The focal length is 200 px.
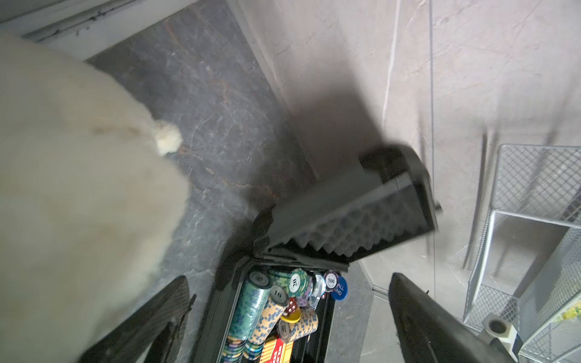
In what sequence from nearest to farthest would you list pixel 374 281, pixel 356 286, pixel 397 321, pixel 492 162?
pixel 397 321 < pixel 492 162 < pixel 356 286 < pixel 374 281

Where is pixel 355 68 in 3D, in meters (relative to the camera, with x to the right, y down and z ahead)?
(0.095, -0.143, 0.290)

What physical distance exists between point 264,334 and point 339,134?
1.081ft

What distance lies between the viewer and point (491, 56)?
0.711 feet

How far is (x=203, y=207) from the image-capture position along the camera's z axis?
25.7 cm

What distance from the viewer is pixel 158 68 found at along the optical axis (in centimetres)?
21.2

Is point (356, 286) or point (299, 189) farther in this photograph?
point (356, 286)

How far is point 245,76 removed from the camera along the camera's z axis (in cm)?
29.8

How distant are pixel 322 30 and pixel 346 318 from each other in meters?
0.742

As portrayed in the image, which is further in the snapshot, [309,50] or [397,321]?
[309,50]

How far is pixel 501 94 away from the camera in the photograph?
0.237m

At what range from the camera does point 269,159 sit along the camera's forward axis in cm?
34.5

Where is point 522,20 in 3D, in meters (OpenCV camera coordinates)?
(0.219, -0.136, 0.189)

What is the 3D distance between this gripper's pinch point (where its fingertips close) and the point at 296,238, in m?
0.200

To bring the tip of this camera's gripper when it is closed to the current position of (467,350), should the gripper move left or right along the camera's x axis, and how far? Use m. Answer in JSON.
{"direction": "right", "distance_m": 0.051}

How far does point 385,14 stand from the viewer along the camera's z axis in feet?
0.756

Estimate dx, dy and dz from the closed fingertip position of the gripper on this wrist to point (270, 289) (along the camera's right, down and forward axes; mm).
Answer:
(-25, 87, 165)

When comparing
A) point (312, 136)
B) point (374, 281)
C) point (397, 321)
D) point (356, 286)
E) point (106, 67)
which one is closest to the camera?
point (397, 321)

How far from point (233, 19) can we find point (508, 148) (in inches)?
16.20

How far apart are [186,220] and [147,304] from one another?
0.180 m

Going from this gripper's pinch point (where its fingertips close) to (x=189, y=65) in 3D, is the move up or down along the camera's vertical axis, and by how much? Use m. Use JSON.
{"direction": "up", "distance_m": 0.170}

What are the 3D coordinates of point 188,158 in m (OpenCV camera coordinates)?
(-0.118, -0.019, 0.239)

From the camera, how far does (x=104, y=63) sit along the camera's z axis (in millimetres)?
179

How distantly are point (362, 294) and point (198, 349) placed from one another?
69.3cm

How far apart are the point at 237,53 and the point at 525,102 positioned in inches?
14.10

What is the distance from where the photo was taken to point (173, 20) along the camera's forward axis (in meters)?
0.221

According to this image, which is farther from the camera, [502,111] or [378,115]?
[378,115]
